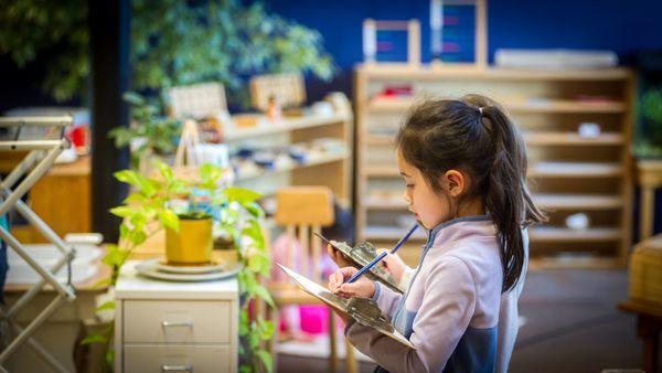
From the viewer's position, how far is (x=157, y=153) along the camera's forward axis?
14.6 feet

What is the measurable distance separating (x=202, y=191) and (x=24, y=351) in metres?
0.96

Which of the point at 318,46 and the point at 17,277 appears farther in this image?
the point at 318,46

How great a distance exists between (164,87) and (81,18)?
81 cm

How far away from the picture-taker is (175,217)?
2936 mm

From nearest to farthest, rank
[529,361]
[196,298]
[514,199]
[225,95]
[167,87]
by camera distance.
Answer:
[514,199] → [196,298] → [529,361] → [167,87] → [225,95]

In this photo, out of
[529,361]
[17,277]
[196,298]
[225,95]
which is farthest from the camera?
[225,95]

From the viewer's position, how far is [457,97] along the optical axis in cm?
213

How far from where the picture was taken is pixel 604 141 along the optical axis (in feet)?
26.3

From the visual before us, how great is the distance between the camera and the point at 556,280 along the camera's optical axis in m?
7.43

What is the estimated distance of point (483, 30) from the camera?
7758 mm

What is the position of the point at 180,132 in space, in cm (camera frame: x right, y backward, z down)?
(-68, -445, -24)

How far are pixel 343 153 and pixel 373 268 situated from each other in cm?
520

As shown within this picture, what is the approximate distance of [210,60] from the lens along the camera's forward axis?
6.84 m

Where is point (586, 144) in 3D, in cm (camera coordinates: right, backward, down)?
(214, -825, -36)

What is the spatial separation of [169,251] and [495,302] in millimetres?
1343

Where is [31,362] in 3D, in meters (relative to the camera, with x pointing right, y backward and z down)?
(-1.05, -3.47, 0.62)

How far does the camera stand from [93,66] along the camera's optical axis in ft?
14.8

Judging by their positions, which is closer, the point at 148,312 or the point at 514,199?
the point at 514,199

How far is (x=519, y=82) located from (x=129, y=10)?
451 cm

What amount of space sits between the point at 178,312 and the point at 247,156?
3.45 meters

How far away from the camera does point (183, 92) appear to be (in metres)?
5.91
